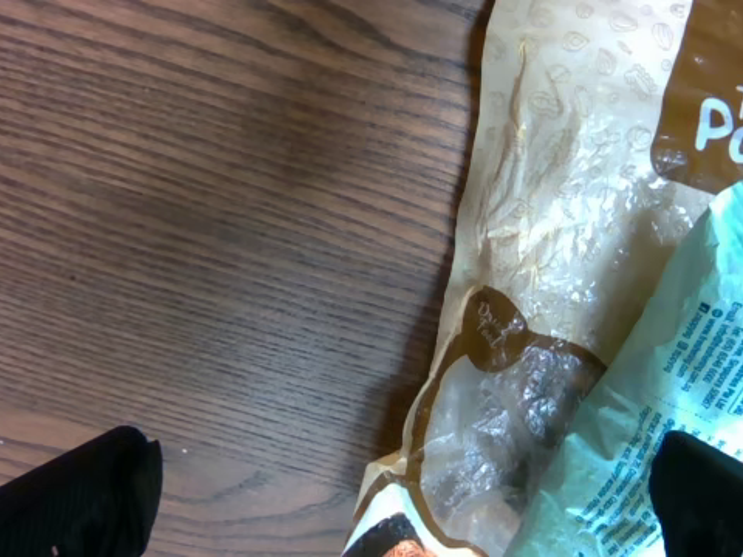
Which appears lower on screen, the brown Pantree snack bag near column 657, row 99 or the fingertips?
the fingertips
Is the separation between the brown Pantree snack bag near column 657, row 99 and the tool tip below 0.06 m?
no
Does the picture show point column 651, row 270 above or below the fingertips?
above
